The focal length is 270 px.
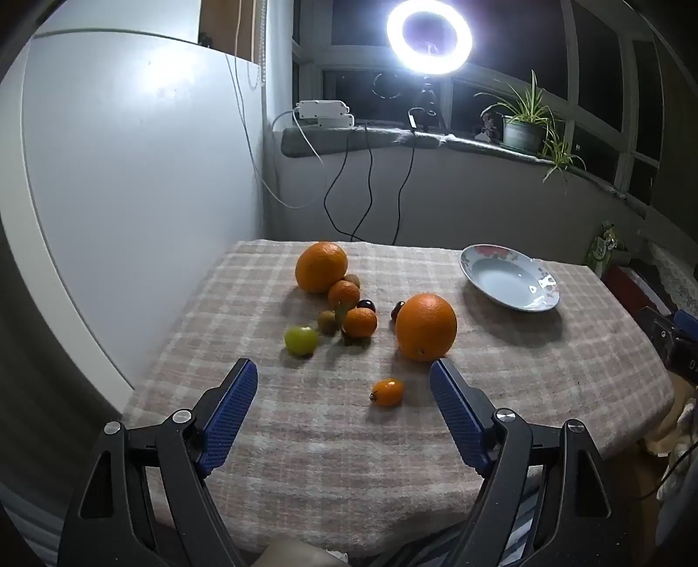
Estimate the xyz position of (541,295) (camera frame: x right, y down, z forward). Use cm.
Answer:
(30.6, 0.9, 33.5)

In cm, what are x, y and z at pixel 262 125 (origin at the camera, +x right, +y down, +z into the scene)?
(-21.5, -43.7, 59.3)

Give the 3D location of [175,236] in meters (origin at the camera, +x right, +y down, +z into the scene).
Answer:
(-0.244, -0.078, 0.328)

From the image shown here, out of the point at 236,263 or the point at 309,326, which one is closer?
the point at 309,326

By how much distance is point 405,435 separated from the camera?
20.1 centimetres

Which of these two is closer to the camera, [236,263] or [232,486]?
[232,486]

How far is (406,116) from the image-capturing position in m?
0.623

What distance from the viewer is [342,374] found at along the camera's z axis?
0.257 meters

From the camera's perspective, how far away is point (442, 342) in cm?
24.2

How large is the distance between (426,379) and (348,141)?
59.5 cm

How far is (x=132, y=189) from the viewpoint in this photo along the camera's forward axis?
227 mm

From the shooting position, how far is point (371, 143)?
60.9 cm

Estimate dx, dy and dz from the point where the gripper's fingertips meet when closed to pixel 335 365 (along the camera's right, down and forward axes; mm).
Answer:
(-9, 42, 136)

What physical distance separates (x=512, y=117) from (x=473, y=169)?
23.5 cm

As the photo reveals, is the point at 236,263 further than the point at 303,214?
No

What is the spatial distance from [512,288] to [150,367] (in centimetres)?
51.9

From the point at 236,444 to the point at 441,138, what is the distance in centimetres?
75.0

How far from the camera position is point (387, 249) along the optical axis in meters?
0.470

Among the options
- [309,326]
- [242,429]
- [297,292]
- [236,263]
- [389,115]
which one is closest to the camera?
[242,429]

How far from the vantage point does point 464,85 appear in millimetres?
1007

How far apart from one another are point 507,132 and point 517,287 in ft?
1.997

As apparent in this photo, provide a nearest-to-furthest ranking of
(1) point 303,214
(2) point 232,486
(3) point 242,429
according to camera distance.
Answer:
(2) point 232,486 → (3) point 242,429 → (1) point 303,214

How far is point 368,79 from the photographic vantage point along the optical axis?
1101mm

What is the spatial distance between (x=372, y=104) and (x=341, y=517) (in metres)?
1.586

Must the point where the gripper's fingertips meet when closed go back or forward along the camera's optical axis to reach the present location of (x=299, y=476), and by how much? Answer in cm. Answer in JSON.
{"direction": "forward", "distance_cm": 4.1}

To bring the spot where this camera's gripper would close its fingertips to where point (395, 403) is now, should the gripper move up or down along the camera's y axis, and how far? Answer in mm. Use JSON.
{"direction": "down", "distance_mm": 69}

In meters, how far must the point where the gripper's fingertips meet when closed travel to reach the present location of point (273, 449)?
0.128
